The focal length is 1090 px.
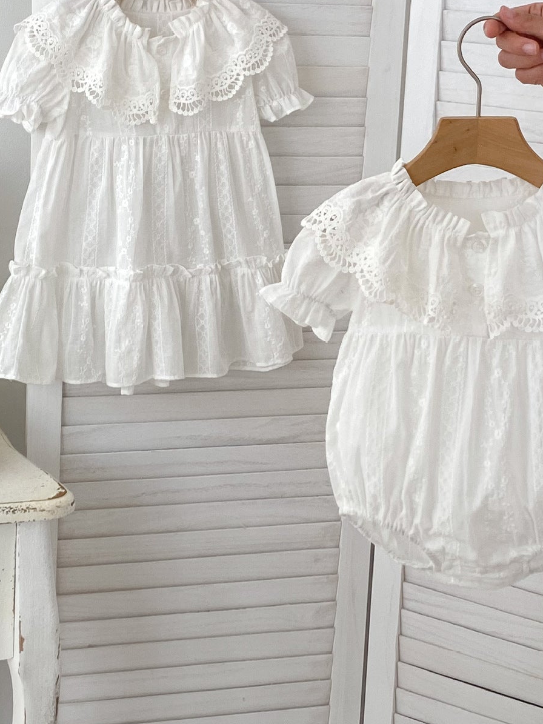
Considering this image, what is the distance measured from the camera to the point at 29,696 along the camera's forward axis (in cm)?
145

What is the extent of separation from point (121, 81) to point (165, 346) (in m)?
0.37

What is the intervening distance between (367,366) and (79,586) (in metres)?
0.72

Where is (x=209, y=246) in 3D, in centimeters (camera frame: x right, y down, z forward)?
(-9, -16, 155)

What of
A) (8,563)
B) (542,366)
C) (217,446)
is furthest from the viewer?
(217,446)

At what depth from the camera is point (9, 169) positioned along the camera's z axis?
170cm

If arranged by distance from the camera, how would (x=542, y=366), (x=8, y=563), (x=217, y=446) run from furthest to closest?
(x=217, y=446)
(x=8, y=563)
(x=542, y=366)

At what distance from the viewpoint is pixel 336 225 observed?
1159 millimetres

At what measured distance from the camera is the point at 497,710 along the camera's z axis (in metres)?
1.70

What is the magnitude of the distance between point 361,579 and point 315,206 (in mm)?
626

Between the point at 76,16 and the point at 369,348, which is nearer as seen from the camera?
the point at 369,348

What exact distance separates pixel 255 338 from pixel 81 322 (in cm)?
25

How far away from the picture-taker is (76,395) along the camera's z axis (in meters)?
1.63

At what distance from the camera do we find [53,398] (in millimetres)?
1612

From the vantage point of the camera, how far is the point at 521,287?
1.18 m

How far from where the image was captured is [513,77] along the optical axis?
150 centimetres

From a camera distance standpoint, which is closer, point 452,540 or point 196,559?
point 452,540

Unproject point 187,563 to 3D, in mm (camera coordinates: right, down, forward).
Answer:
(-133, 318, 1745)

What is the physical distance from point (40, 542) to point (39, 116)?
0.57 m

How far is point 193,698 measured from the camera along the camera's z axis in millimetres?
1795

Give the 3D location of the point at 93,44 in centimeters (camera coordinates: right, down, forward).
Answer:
(-24, -43, 147)

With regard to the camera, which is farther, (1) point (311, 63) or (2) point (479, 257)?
(1) point (311, 63)

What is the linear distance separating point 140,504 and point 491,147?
0.82 meters
